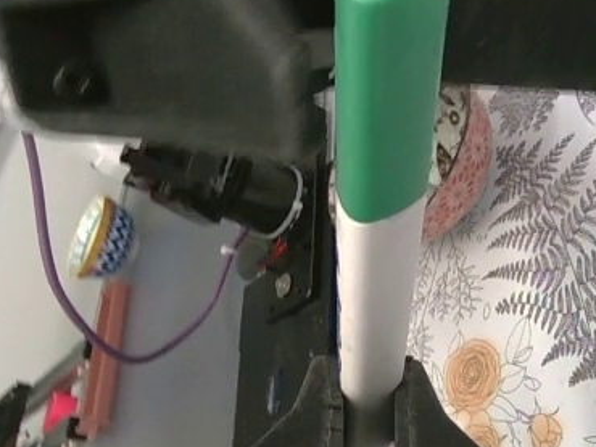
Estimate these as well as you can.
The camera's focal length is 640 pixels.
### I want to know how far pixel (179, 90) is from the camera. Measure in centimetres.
10.5 centimetres

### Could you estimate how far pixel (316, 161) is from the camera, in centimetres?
54.8 centimetres

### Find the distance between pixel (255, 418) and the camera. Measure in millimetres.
489 millimetres

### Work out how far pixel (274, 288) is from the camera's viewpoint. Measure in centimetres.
53.3 centimetres

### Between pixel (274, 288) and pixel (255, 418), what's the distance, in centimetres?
10.8 centimetres

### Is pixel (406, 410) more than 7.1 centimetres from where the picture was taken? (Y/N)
Y

